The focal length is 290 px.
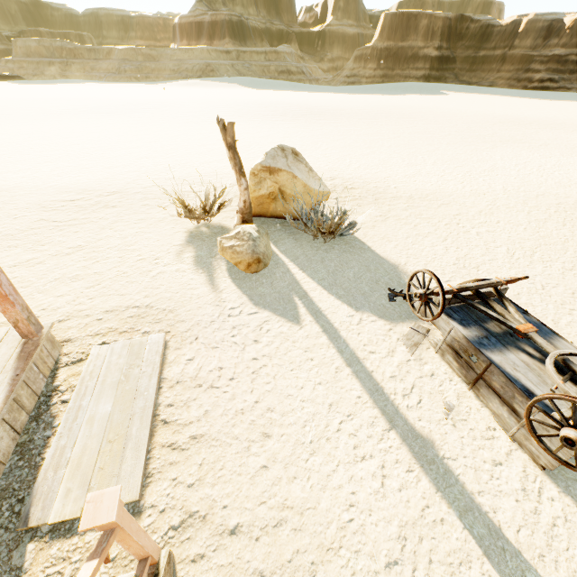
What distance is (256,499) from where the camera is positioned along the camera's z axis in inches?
104

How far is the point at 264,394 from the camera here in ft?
11.4

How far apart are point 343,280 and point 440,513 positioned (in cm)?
358

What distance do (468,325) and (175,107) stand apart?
36.0 metres

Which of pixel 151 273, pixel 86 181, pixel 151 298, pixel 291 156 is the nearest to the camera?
pixel 151 298

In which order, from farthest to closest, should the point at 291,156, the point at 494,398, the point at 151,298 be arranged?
the point at 291,156, the point at 151,298, the point at 494,398

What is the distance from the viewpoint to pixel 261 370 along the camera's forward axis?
3.77 metres

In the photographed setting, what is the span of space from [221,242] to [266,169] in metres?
2.36

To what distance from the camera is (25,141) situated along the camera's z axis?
15461 mm

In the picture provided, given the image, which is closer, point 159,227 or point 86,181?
point 159,227

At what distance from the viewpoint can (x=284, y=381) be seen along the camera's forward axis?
11.9 feet

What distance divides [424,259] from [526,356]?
10.0ft

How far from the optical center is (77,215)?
7703mm

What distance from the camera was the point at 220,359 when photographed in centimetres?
390

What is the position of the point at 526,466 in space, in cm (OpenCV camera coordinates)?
(238, 178, 288)

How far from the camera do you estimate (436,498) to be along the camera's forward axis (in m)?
2.65

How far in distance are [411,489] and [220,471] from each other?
182 cm

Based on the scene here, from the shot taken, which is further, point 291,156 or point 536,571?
point 291,156

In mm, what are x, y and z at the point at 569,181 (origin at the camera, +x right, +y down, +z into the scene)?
(10442, -3972, 10727)

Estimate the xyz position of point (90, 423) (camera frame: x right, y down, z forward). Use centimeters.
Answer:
(-215, 146, 313)

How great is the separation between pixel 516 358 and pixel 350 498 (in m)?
2.46

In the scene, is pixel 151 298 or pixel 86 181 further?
pixel 86 181

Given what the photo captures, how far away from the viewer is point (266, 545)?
237 cm
